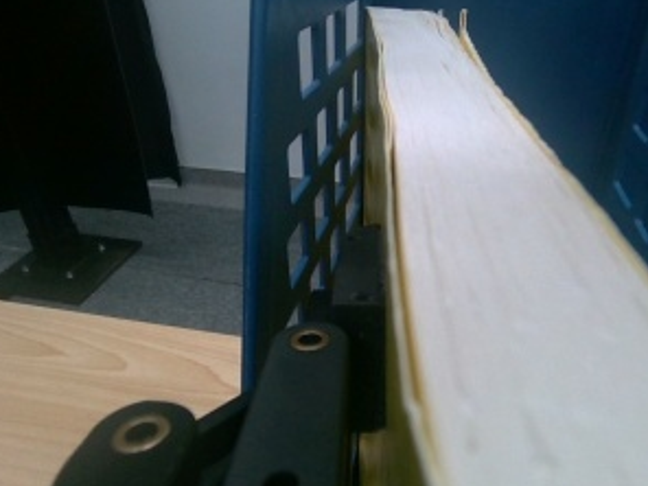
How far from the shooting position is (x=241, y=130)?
1.755m

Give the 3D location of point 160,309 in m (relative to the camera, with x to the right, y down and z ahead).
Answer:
(-0.437, 0.181, 1.350)

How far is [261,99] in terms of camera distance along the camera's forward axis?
0.078 meters

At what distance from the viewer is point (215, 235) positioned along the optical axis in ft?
5.381

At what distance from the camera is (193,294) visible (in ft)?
4.567

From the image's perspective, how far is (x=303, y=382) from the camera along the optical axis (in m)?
0.071

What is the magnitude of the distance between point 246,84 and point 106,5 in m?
0.591

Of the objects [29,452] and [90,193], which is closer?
[29,452]

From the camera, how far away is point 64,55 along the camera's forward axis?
1189mm

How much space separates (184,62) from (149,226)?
1.889 ft

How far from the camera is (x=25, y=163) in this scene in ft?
4.314

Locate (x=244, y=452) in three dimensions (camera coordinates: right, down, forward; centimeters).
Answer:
(-0.9, 2.5, 5.9)

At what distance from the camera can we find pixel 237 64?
5.327 ft

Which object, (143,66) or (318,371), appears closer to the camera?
(318,371)

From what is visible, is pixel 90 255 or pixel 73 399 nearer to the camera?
pixel 73 399

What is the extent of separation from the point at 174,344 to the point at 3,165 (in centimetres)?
126.4
